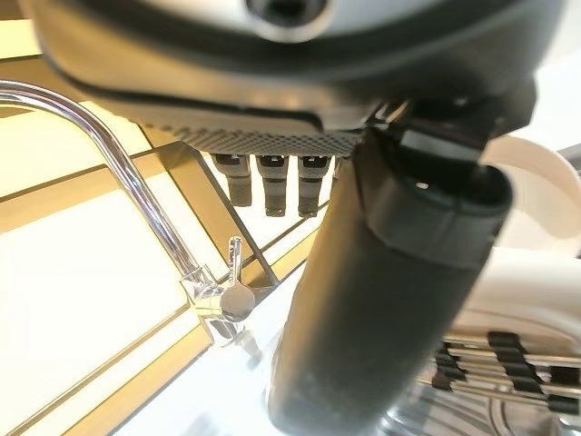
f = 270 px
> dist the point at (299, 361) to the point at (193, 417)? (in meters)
0.279
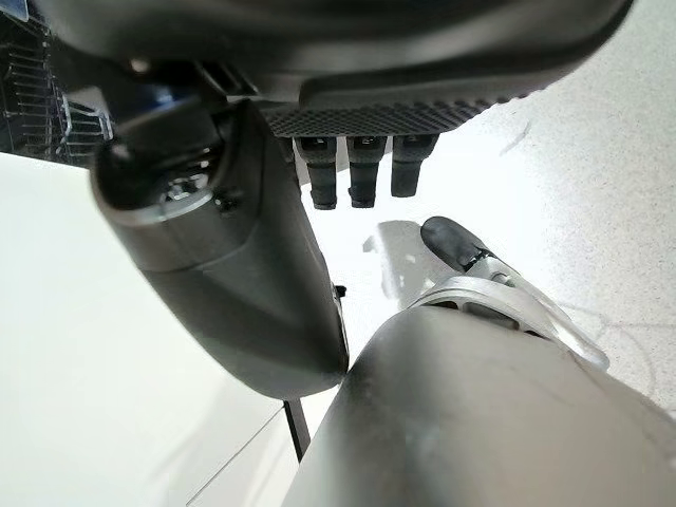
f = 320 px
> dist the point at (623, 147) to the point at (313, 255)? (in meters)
0.708
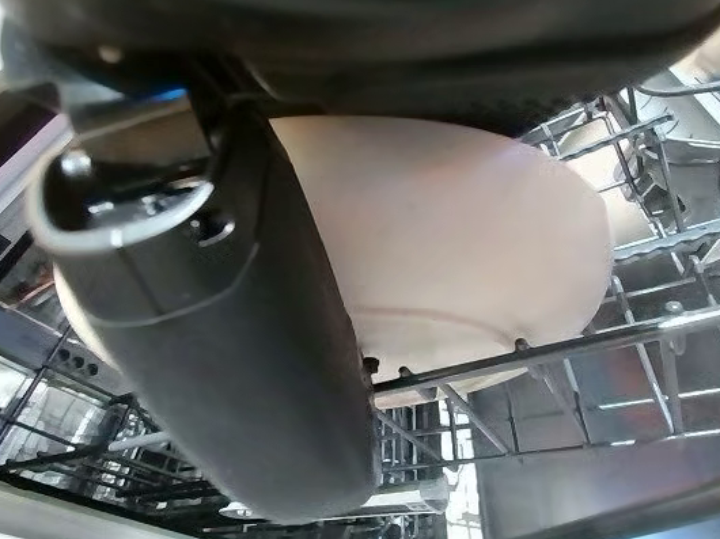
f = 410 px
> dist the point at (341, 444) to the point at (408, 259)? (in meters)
0.047
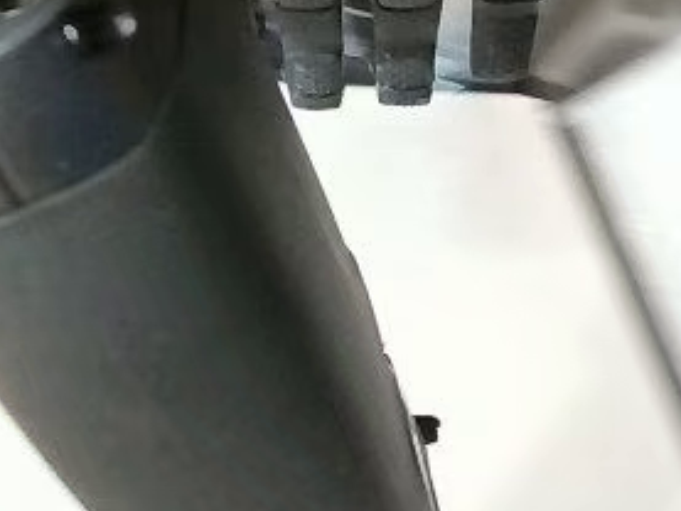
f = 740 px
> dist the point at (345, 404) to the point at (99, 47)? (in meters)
0.041
